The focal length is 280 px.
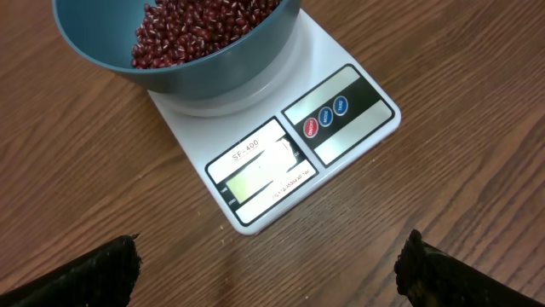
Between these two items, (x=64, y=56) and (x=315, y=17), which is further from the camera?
(x=64, y=56)

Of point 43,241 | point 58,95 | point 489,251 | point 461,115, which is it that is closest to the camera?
point 489,251

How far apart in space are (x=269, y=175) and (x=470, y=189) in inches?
5.69

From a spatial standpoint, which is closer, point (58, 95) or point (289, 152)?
point (289, 152)

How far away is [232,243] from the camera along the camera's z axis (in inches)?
8.27

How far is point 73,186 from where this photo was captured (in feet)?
0.81

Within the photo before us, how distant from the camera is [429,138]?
8.33 inches

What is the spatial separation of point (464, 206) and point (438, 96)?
0.09 m

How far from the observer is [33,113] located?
0.28 m

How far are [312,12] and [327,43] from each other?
6.1 cm

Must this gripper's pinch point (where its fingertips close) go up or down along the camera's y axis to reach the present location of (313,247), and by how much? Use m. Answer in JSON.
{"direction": "down", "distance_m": 0.034}

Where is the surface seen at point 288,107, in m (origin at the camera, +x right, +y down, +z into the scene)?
(0.011, -0.036, 0.215)

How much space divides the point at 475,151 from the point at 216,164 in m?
0.19

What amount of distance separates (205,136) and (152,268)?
0.11 meters

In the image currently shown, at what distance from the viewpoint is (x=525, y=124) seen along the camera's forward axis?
8.03 inches

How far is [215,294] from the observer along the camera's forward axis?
0.20 meters

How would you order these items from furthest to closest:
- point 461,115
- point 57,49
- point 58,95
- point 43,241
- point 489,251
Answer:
1. point 57,49
2. point 58,95
3. point 43,241
4. point 461,115
5. point 489,251

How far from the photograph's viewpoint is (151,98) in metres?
0.26

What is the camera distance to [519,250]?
0.18m

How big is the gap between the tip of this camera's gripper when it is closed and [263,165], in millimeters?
114

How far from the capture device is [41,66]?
0.988 feet

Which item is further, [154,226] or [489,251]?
[154,226]

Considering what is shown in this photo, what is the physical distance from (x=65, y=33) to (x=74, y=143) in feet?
0.45

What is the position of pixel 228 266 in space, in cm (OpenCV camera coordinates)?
(-3.3, 8.3, 20.5)

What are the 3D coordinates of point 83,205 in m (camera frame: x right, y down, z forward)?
(-0.167, 0.044, 0.240)

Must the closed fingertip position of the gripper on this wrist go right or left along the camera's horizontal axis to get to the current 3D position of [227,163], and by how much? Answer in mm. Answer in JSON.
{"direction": "left", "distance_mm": 34}

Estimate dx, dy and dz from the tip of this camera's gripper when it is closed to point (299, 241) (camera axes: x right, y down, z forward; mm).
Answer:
(20, 30, 108)
